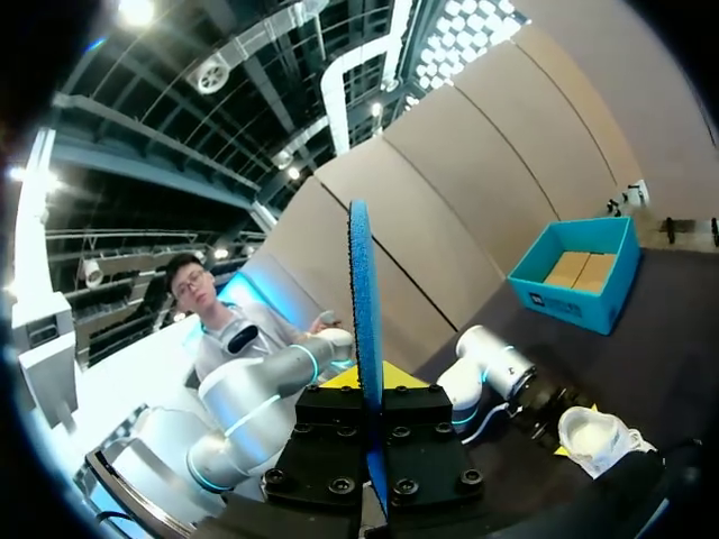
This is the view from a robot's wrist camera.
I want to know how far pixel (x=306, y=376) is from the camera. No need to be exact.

Approximately 0.4 metres.

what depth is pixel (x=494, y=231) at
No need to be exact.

It's roughly 1.8 metres from the lens.

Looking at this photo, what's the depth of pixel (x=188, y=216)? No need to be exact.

Close to 4.7 metres.

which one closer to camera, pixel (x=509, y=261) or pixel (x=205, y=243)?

Pixel (x=509, y=261).

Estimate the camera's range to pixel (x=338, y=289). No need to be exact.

It's roughly 1.8 metres from the lens.

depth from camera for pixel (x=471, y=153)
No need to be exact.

The depth is 1.6 metres.

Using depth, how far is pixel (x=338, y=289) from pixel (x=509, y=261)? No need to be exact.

That's roughly 1.5 metres.

